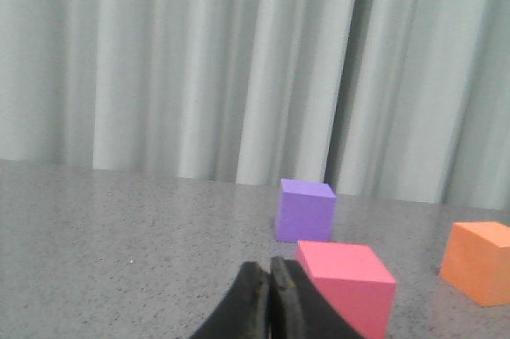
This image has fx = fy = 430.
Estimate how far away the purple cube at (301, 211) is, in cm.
50.2
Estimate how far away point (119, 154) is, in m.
0.703
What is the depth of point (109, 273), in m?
0.381
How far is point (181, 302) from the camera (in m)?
0.351
